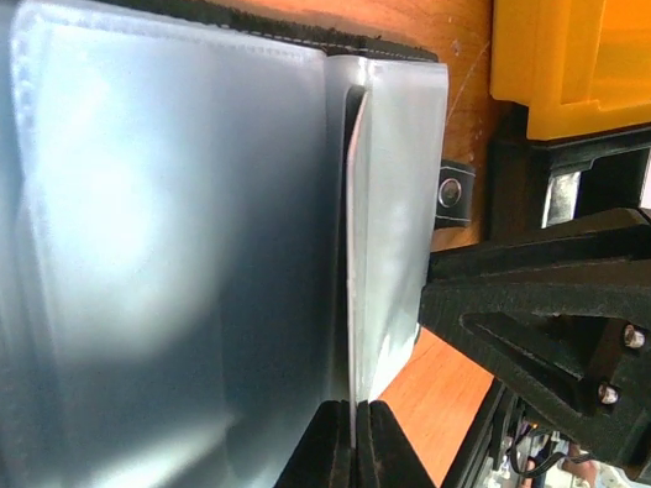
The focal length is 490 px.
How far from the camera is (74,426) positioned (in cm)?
5.7

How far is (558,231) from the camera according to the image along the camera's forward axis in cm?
17.2

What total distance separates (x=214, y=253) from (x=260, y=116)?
2.3 cm

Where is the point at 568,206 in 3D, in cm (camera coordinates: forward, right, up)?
(22.3, 11.5, 1.8)

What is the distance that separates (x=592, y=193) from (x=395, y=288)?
0.260 meters

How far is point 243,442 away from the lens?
0.090 meters

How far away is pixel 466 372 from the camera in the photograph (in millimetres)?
292

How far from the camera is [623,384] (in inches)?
5.41

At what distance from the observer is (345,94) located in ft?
0.316

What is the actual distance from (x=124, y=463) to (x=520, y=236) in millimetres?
152

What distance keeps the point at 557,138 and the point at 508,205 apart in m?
0.045

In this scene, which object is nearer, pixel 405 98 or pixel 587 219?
pixel 405 98

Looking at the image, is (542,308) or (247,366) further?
(542,308)

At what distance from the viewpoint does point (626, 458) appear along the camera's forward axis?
14.3cm

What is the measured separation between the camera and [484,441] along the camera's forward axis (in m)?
0.402

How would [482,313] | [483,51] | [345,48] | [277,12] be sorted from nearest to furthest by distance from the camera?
[277,12], [345,48], [482,313], [483,51]

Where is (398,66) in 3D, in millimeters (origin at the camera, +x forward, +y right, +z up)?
(110, 17, 41)

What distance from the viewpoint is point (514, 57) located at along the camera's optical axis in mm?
204

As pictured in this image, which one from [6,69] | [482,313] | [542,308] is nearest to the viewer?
[6,69]

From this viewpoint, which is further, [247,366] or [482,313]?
[482,313]

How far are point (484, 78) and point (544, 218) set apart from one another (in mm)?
70

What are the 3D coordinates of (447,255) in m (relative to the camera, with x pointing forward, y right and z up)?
(0.175, 0.045, -0.004)

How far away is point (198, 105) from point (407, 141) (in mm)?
68
